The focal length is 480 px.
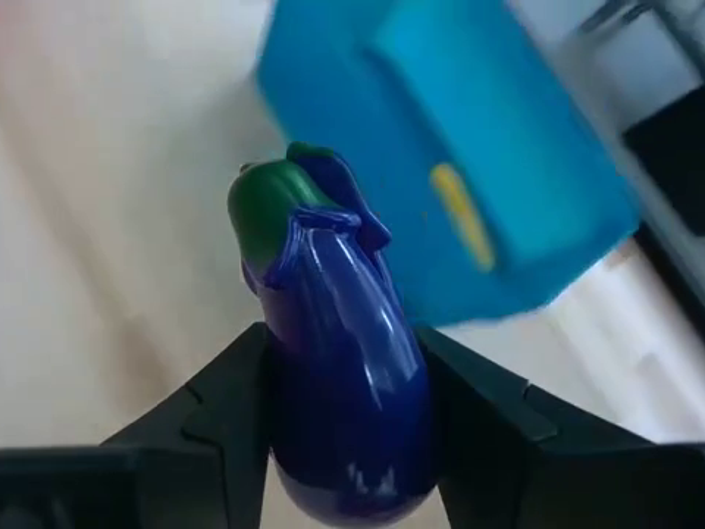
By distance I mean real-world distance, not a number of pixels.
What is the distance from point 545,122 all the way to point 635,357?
16.9 centimetres

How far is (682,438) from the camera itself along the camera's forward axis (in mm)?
320

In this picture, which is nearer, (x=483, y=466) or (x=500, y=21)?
(x=483, y=466)

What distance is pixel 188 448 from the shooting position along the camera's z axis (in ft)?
0.18

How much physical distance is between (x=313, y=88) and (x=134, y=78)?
85mm

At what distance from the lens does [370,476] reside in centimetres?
7.7

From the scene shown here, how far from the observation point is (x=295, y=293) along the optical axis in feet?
0.27

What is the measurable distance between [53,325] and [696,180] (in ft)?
8.32

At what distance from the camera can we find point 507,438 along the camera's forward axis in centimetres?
6.7

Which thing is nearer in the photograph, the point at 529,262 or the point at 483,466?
the point at 483,466

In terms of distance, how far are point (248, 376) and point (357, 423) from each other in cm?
1.9

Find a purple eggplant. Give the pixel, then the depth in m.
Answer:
[340,390], 0.078 m

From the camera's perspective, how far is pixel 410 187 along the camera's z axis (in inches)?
7.47

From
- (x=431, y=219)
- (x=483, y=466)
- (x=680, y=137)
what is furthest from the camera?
(x=680, y=137)

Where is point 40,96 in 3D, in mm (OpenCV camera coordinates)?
(-130, -70, 187)

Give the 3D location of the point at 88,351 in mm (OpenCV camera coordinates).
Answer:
(-94, 31, 163)

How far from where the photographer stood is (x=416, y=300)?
21.9 centimetres

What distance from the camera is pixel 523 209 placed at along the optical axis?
293mm
